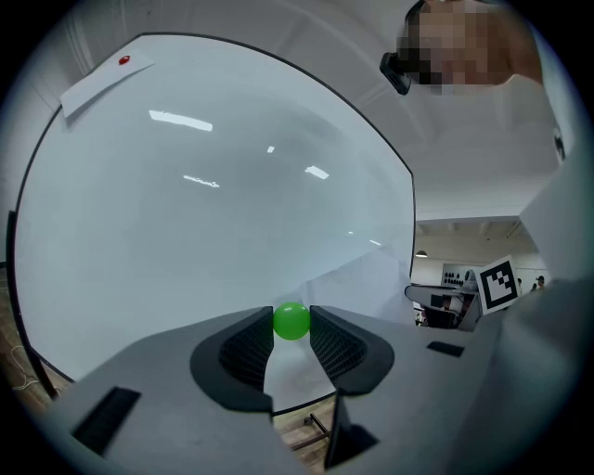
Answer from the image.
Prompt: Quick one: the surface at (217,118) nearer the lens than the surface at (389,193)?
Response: yes

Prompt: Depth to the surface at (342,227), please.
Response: It's roughly 276 millimeters from the lens.

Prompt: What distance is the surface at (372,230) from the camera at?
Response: That's 330 millimeters.

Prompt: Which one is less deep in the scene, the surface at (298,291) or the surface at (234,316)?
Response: The surface at (234,316) is the nearer one.

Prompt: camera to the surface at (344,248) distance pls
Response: Around 279 millimeters.

